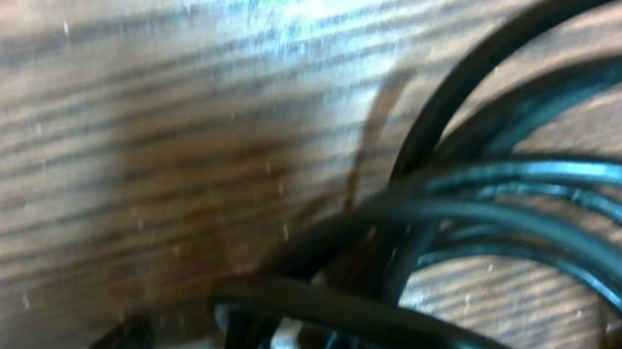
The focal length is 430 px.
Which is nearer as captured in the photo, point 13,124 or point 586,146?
point 13,124

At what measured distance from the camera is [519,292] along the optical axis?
109mm

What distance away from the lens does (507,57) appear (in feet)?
0.32

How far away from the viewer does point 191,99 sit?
0.287ft

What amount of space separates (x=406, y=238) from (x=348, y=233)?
1.2cm

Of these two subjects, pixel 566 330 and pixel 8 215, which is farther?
pixel 566 330

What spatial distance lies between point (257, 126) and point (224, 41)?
0.02 m

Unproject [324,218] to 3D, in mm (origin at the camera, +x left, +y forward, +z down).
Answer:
(-3, 97, 10)

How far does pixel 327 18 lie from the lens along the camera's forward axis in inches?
3.55

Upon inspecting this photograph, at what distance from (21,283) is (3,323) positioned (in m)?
0.01

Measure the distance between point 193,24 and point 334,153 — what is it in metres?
0.04

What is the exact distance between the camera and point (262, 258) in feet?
0.31

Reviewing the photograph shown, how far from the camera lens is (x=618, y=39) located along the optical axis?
103 mm

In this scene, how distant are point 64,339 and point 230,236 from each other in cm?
4.5

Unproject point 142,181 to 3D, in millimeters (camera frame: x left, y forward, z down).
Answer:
(36, 88, 2)

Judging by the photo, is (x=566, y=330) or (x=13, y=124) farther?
(x=566, y=330)

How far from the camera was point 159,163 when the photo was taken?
8.8cm

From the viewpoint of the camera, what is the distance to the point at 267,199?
9.4cm

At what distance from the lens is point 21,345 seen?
8.9cm

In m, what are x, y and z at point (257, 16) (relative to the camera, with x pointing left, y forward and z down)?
(0.011, 0.087, -0.033)
